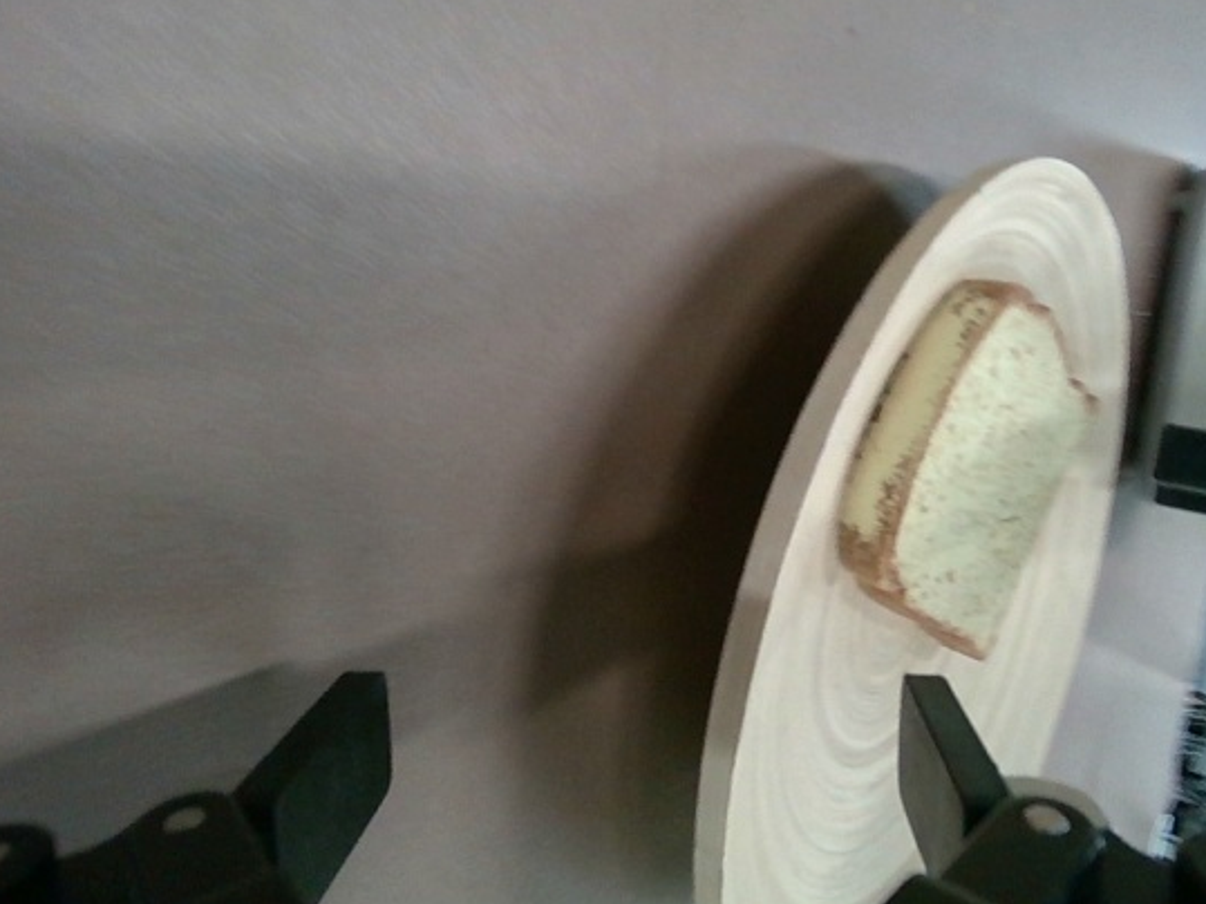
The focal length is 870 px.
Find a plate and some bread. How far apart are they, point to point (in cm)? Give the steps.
Plate: at (804, 833), depth ≈ 24.0 cm
Bread: at (972, 437), depth ≈ 23.6 cm
Offset in the image plane ≈ 11.9 cm
Depth offset = 24.0 − 23.6 = 0.4 cm
Distance = √(offset in the image plane² + depth offset²) = √(11.9² + 0.4²) = 11.9 cm
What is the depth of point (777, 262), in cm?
23.2
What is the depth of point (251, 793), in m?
0.115
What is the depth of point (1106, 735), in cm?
74.5
